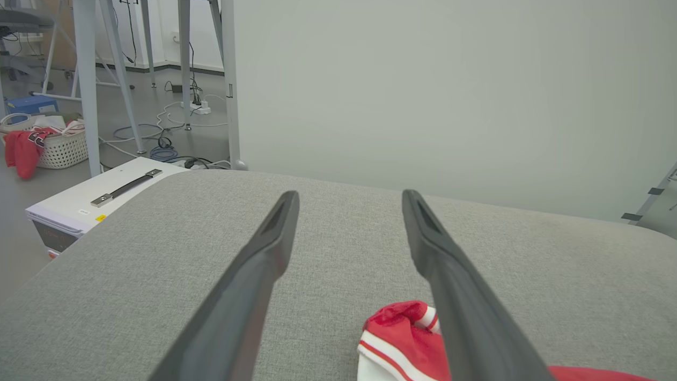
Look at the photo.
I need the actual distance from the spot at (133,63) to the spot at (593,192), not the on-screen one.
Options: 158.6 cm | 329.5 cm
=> 329.5 cm
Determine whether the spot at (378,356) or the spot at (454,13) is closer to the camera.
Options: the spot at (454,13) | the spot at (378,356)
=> the spot at (378,356)
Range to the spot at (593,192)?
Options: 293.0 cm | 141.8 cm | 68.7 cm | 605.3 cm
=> 68.7 cm
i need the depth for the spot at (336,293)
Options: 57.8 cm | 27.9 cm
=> 27.9 cm
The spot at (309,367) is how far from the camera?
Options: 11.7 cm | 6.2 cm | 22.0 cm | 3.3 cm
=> 22.0 cm
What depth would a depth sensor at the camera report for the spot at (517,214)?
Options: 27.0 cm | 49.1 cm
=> 49.1 cm
